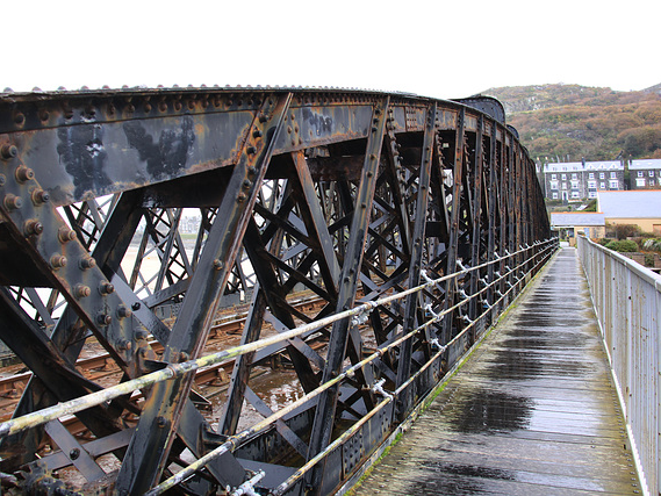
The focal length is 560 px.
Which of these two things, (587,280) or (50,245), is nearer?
(50,245)

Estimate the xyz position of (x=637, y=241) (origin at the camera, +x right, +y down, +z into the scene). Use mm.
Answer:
(30606, -700, 56577)

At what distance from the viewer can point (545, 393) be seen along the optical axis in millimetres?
6550

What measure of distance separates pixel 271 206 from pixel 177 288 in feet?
41.7

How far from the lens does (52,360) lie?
9.33 ft

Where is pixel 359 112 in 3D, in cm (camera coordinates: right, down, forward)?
(25, -119, 492)

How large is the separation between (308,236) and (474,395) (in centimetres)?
334

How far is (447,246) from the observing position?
7.92 meters

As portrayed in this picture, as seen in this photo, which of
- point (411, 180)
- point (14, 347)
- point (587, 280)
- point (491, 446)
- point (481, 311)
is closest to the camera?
point (14, 347)

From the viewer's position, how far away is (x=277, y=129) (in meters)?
3.48

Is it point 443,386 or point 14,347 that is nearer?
point 14,347

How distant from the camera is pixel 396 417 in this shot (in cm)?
554

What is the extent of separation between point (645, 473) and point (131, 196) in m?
3.89

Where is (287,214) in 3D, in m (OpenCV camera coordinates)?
(-0.39, -0.30, 5.06)

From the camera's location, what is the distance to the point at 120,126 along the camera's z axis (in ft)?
8.14

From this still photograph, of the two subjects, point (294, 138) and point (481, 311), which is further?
point (481, 311)

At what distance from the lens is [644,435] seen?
4011 mm

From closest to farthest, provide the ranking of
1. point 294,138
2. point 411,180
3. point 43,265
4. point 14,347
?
point 43,265
point 14,347
point 294,138
point 411,180

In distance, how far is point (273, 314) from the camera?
5001 millimetres

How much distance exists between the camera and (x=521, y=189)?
1790cm

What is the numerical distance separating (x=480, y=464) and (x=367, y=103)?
127 inches

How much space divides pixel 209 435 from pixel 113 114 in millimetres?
1731

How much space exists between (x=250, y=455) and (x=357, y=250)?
2.41 meters
